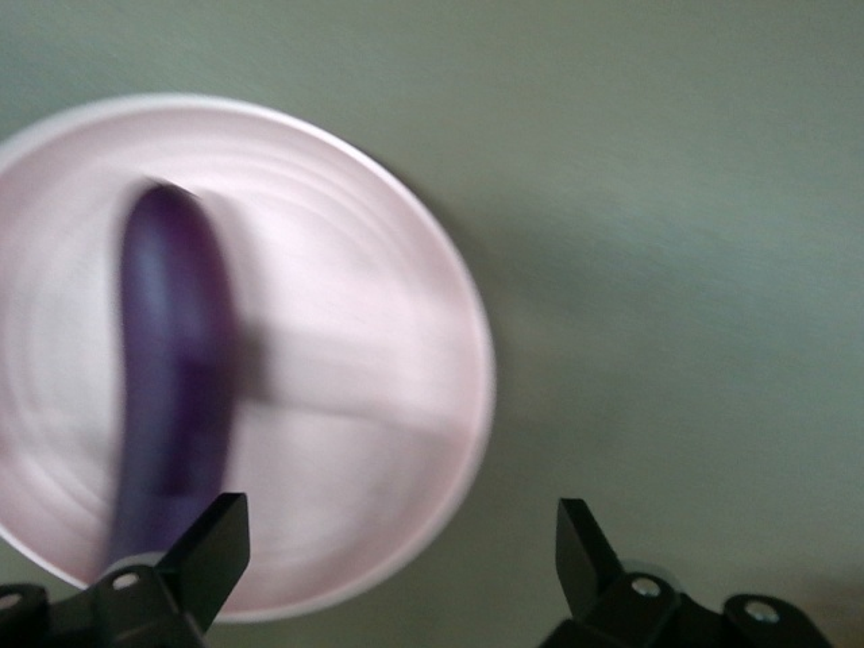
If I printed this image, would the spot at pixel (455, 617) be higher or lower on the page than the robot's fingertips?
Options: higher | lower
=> lower
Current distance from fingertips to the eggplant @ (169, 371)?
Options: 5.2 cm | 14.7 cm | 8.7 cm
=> 8.7 cm
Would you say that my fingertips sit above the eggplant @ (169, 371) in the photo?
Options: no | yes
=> no
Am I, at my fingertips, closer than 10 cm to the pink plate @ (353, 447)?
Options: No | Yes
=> Yes
